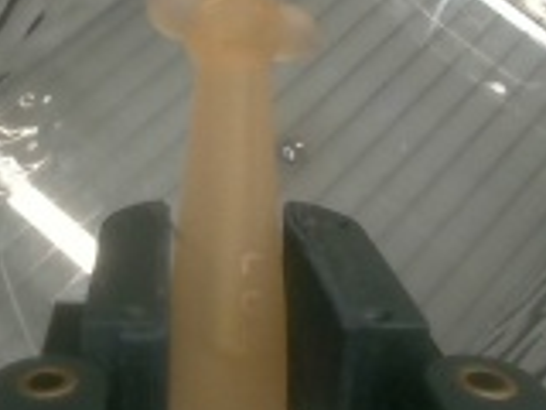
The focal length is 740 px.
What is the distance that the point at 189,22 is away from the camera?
3.65 inches

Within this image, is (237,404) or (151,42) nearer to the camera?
(237,404)

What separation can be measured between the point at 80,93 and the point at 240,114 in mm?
138

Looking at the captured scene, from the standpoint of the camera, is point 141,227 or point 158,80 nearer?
point 141,227

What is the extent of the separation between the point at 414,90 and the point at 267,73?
0.513ft

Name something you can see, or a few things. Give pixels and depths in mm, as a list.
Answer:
- spoon (230,145): 87 mm

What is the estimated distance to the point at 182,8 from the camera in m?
0.095

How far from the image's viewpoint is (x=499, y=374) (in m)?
0.073

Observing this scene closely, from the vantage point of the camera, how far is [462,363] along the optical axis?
7.4 cm

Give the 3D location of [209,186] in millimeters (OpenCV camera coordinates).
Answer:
(-8, -2, 85)

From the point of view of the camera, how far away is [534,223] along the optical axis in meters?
0.232

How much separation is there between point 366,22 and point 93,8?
0.290 feet

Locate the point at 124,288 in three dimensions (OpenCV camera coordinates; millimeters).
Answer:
(-16, 9, 76)

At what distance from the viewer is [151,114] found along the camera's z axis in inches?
8.54

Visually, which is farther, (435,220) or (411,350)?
(435,220)

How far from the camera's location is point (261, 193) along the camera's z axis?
8.8 cm

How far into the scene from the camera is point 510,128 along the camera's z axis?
0.245 metres

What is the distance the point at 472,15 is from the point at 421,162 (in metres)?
0.061
